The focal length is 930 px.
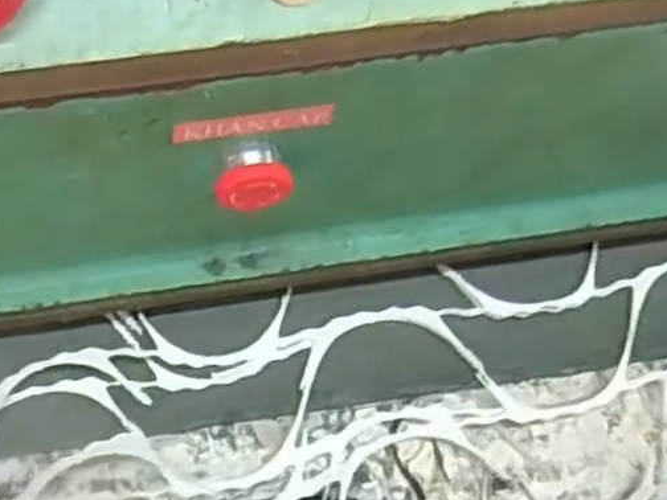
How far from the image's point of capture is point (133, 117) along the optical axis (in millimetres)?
421

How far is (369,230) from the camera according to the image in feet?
2.022

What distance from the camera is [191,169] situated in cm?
48.4

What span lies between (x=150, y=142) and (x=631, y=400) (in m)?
0.409

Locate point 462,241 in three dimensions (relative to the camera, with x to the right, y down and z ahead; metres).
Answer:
(0.083, -0.006, 0.626)

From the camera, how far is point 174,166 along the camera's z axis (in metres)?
0.472

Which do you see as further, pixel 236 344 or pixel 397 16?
pixel 236 344

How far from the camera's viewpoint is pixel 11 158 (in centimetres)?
43.3

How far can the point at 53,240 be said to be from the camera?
0.569 meters

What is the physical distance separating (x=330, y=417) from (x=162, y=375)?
4.66 inches

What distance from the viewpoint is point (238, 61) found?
0.413 metres

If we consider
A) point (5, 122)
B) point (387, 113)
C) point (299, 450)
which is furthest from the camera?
point (299, 450)

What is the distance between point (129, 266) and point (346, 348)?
160 millimetres

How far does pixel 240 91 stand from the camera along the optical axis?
0.424 metres

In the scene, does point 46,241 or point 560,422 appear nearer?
point 46,241

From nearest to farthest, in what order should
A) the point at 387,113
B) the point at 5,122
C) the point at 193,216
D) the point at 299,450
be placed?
the point at 5,122
the point at 387,113
the point at 193,216
the point at 299,450

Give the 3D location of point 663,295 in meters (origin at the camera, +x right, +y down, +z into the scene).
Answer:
(0.226, 0.031, 0.683)

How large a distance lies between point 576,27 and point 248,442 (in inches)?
13.45

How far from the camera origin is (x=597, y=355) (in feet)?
2.201

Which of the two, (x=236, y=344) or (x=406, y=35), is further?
(x=236, y=344)

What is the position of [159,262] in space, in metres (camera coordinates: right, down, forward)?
(-0.111, 0.008, 0.581)

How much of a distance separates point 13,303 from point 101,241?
67 millimetres

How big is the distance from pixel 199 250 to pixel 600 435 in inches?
12.01
